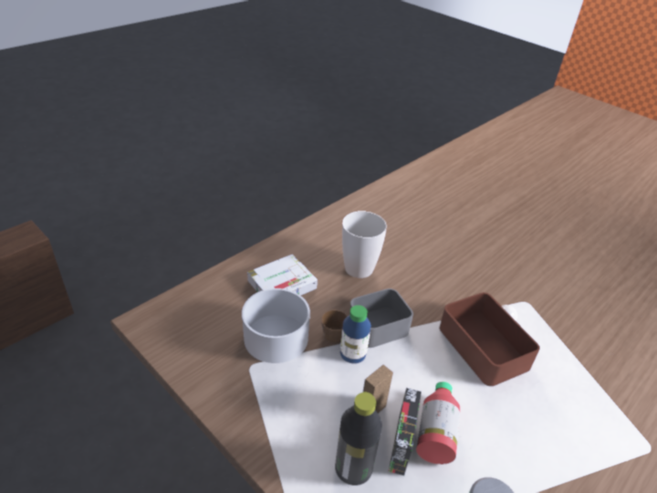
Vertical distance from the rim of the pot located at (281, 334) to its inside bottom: 71 mm
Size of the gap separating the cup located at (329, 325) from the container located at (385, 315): 14 mm
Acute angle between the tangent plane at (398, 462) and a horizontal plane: 90 degrees
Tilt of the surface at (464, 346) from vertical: 0 degrees
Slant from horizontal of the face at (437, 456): 90 degrees
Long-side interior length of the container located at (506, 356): 161 mm
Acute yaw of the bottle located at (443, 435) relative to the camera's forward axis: 12 degrees
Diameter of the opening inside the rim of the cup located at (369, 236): 92 mm
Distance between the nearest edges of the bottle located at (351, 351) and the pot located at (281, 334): 65 mm
